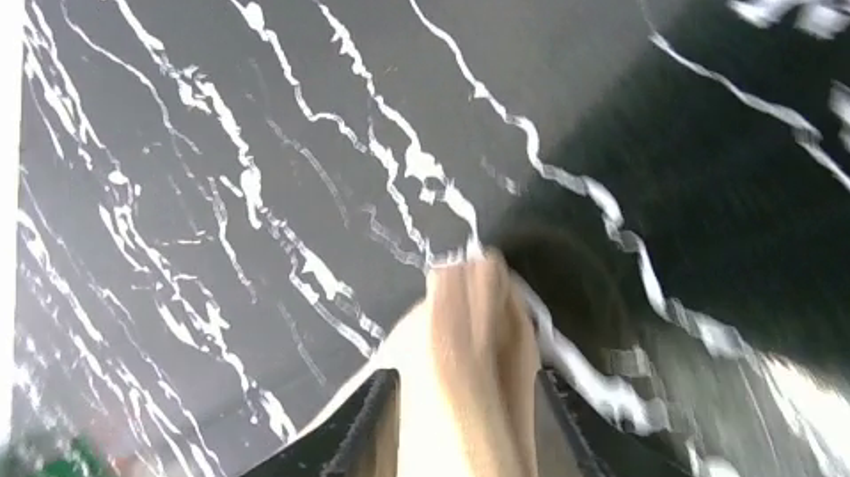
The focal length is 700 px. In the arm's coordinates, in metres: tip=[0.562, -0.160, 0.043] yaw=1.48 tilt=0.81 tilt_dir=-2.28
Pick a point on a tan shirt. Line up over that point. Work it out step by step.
Tan shirt: pixel (487, 362)
Where the gripper would land: (555, 332)
Gap right in the picture ~ -0.008 m
Gap up in the picture ~ -0.005 m
Picture right, in the arm's axes = (cos(yaw), sin(yaw)) = (cos(1.48), sin(1.48)) = (0.091, 0.996)
Picture up, in the arm's axes = (-sin(yaw), cos(yaw)) = (-0.996, 0.091)
Move = gap right * picture right + gap up * picture up = -0.008 * (0.091, 0.996) + (-0.005) * (-0.996, 0.091) = (0.004, -0.008) m
New position = tip + move = (0.562, -0.160) + (0.004, -0.008) = (0.566, -0.168) m
Distance to move = sqrt(0.004**2 + (-0.008)**2) = 0.009 m
Already lined up (within 0.02 m)? 0.009 < 0.02, so yes
